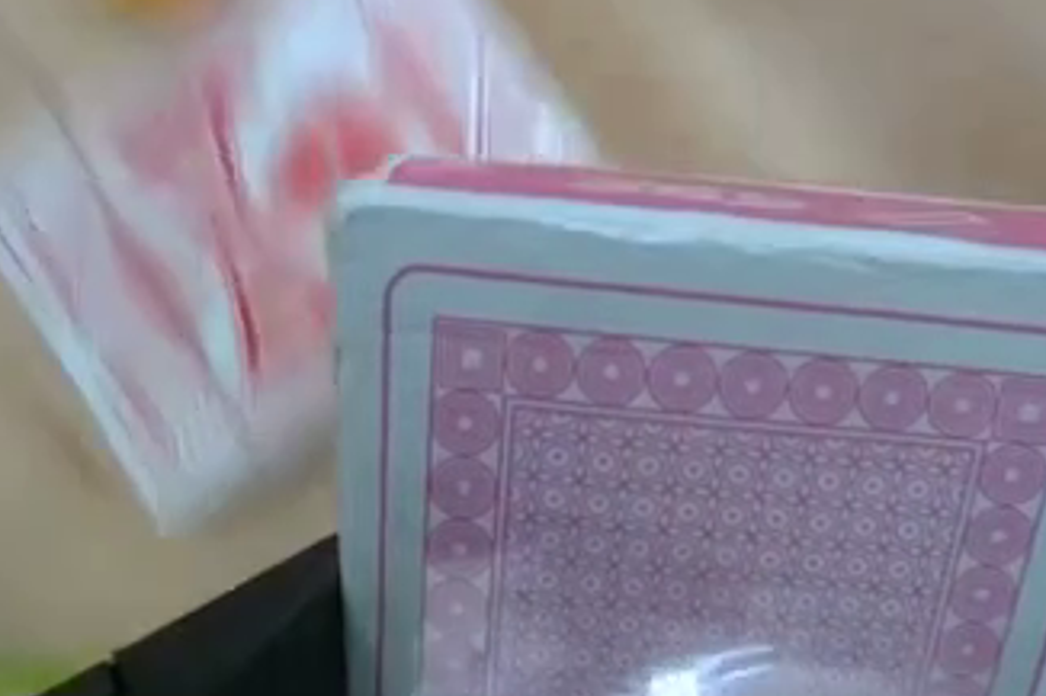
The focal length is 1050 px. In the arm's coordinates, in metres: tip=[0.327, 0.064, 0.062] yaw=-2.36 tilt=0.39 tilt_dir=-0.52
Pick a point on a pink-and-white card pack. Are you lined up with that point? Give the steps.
Pink-and-white card pack: pixel (755, 623)
Where the gripper would land: (694, 579)
Gap right in the image ≈ 0.006 m
Gap up in the image ≈ -0.001 m
Image right, in the arm's axes = (cos(yaw), sin(yaw)) = (cos(-2.36), sin(-2.36)) = (-0.710, -0.704)
Image up, in the arm's axes = (-sin(yaw), cos(yaw)) = (0.704, -0.710)
Move = gap right × image right + gap up × image up = 0.006 × (-0.710, -0.704) + (-0.001) × (0.704, -0.710) = (-0.005, -0.004) m
New position = tip + move = (0.327, 0.064) + (-0.005, -0.004) = (0.322, 0.060) m
Length of the move = √((-0.005)² + (-0.004)²) = 0.006 m
Lined up (within 0.02 m)? 0.006 < 0.02, so yes
